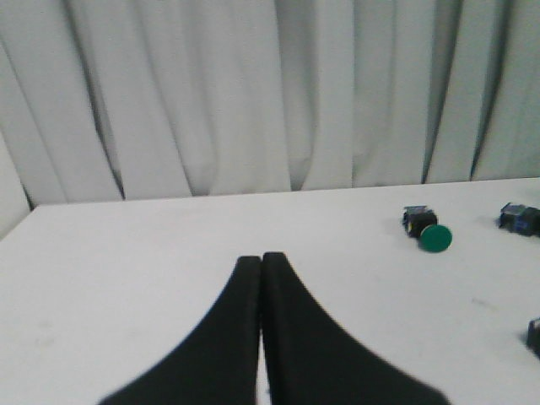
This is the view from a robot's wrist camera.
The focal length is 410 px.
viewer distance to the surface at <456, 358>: 387 mm
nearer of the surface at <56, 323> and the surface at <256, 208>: the surface at <56, 323>
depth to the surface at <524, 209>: 556 mm
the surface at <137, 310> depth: 481 mm
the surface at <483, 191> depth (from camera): 685 mm
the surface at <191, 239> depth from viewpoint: 617 mm
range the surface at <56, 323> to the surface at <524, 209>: 595 mm
